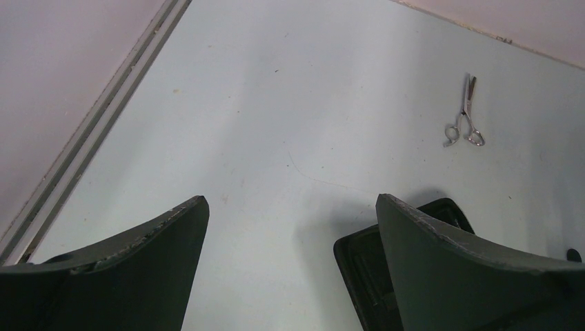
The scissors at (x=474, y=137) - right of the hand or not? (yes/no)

yes

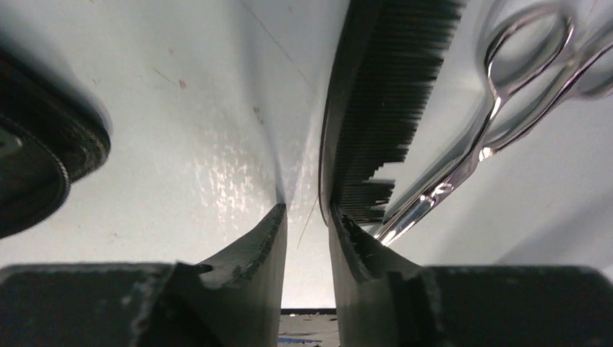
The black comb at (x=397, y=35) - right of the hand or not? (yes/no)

yes

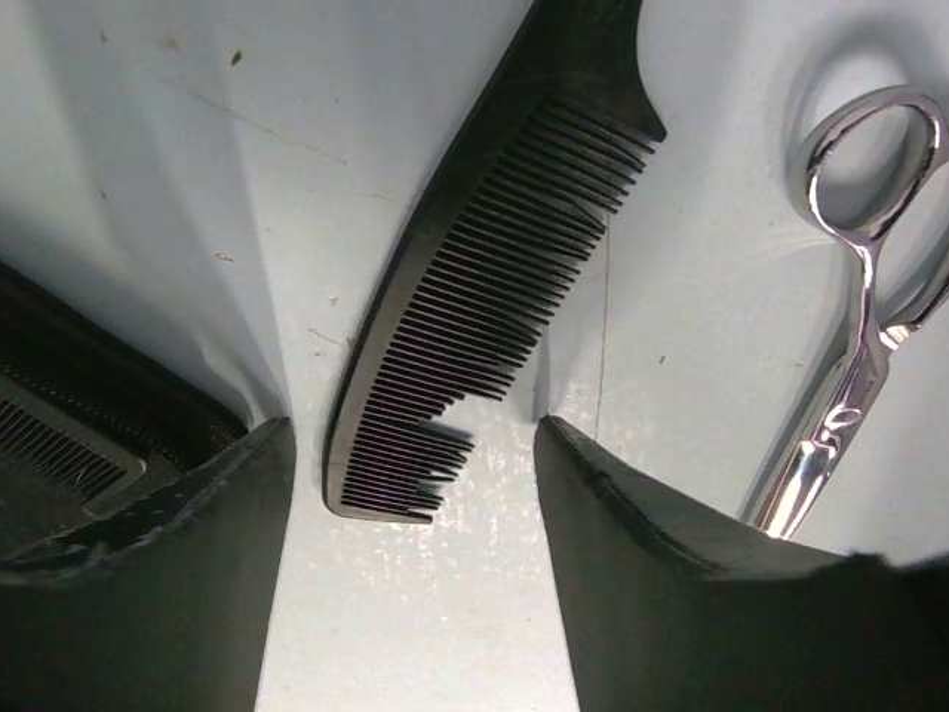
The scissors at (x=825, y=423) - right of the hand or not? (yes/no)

yes

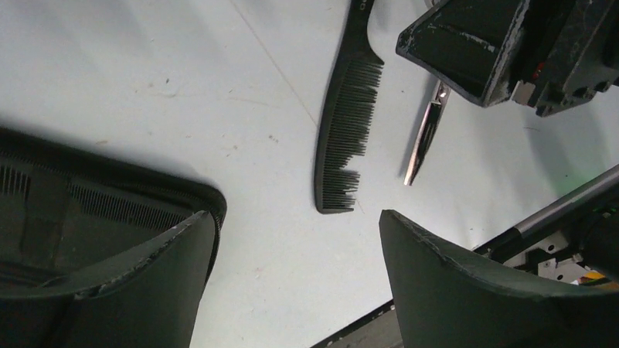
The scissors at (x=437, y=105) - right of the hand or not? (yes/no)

yes

